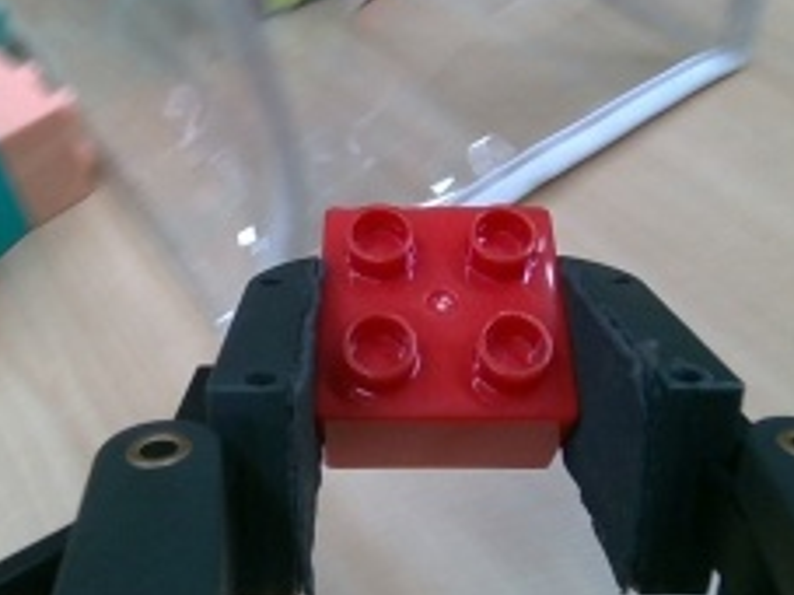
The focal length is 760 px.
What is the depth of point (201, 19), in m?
0.27
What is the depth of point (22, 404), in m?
0.17
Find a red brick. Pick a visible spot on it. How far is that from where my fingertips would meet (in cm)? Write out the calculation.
Where the fingertips would meet: at (433, 311), depth ≈ 11.2 cm
Red brick: at (442, 337), depth ≈ 9.5 cm
Forward = object depth − fingertip depth = 9.5 − 11.2 = -1.7 cm
Right of the fingertips ≈ 0.0 cm
Down from the fingertips ≈ 0.2 cm
Total distance = √(forward² + right² + down²) = √((-1.7)² + 0.0² + 0.2²) = 1.7 cm
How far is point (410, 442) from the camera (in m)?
0.09
